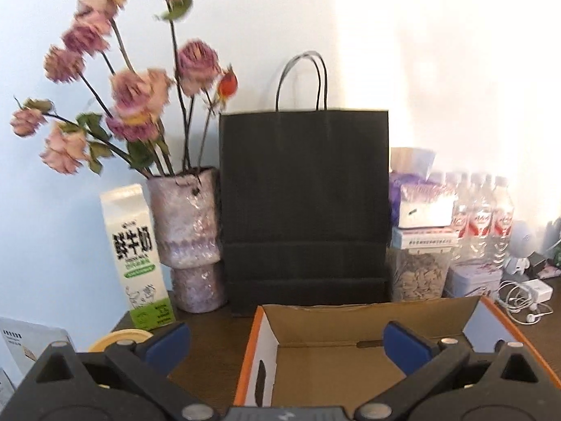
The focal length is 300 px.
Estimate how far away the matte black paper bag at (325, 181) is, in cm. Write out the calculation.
Physical size ≈ 24.7 cm
Edges: (221, 183), (387, 180)
Size in the image = sqrt((387 - 221)^2 + (183 - 180)^2) = 166 px
Distance = focal length * physical size / size in the image = 300 * 24.7 / 166 = 44.6 cm
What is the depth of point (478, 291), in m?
0.46
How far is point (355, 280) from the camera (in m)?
0.48
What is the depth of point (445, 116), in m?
0.49
